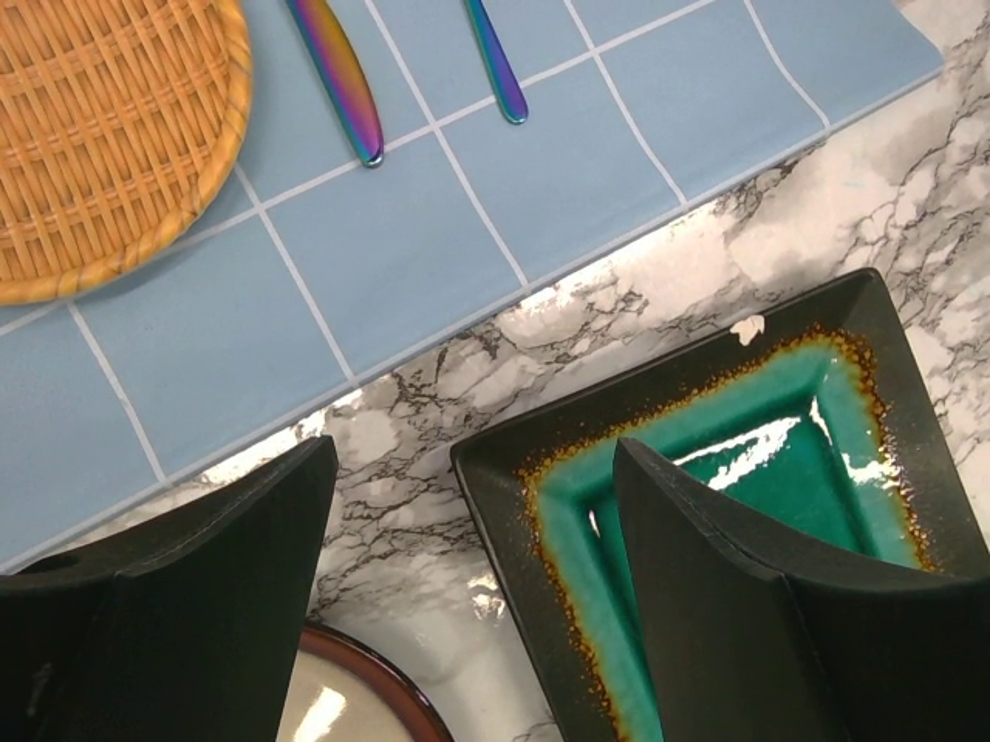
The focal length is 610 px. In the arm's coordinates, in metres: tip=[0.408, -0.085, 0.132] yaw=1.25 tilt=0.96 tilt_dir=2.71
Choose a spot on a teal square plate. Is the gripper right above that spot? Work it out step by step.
Teal square plate: at (809, 421)
Spot straight below the gripper: (450, 444)
Offset right in the image ≈ 0.165 m
Offset up in the image ≈ 0.008 m
Image right, in the arm's axes = (cos(yaw), sin(yaw)) = (cos(1.25), sin(1.25)) = (0.315, 0.949)
Image up, in the arm's axes = (-sin(yaw), cos(yaw)) = (-0.949, 0.315)
Move = offset right × image right + offset up × image up = 0.165 × (0.315, 0.949) + 0.008 × (-0.949, 0.315) = (0.044, 0.159) m
Target = tip + move = (0.408, -0.085) + (0.044, 0.159) = (0.452, 0.074) m
Distance to move = √(0.044² + 0.159²) = 0.165 m
Lined up (within 0.02 m)? 0.165 ≥ 0.02, so no
